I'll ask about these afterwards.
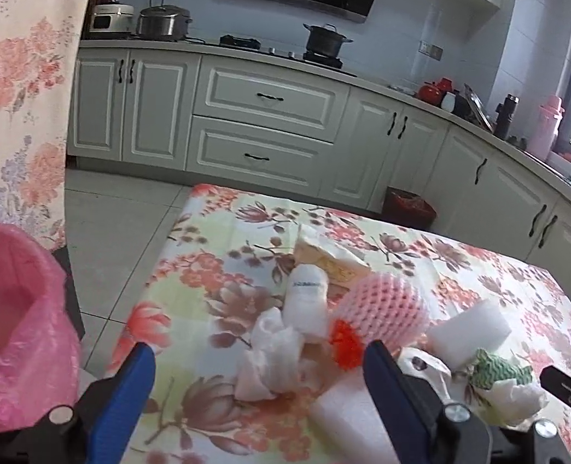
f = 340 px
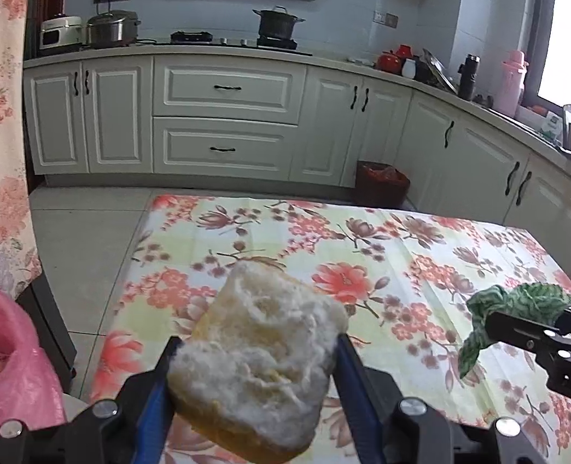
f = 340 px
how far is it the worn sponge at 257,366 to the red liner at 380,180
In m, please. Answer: approximately 1.64 metres
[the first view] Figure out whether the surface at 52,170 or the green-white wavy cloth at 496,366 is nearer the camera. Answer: the green-white wavy cloth at 496,366
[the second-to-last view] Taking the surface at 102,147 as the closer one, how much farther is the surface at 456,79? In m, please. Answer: approximately 0.28 metres
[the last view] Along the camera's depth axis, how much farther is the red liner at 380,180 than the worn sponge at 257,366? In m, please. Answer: approximately 1.53 metres
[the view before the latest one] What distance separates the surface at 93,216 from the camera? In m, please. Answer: approximately 1.41 metres
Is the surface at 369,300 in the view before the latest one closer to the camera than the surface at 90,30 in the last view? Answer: yes
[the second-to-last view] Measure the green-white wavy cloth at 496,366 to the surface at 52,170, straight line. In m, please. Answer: approximately 0.75 metres
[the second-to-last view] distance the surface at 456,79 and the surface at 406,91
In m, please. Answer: approximately 0.42 metres
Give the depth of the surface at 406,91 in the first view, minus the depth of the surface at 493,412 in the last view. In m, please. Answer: 1.72 metres
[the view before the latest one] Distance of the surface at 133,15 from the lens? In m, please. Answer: approximately 1.57 metres
